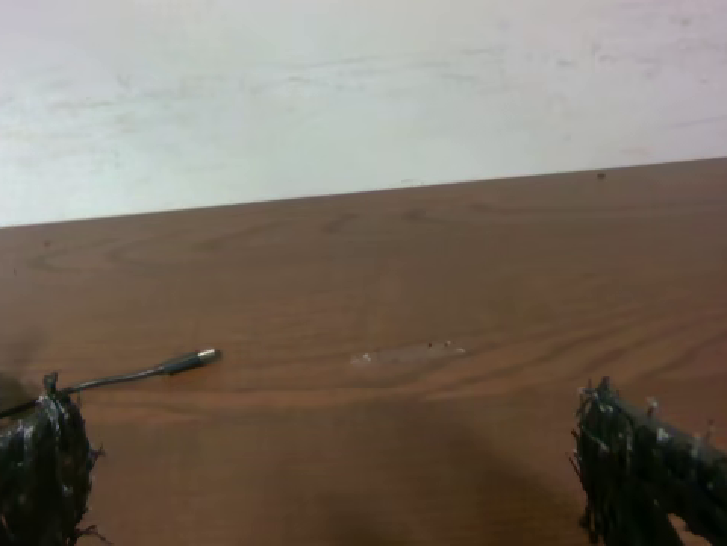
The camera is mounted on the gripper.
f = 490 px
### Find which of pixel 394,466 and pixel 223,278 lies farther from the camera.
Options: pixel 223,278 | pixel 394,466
pixel 223,278

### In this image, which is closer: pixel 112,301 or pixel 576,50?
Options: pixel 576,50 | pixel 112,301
pixel 112,301

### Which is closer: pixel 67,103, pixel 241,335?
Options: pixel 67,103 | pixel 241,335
pixel 241,335

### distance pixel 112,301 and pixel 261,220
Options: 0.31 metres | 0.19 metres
0.19 metres

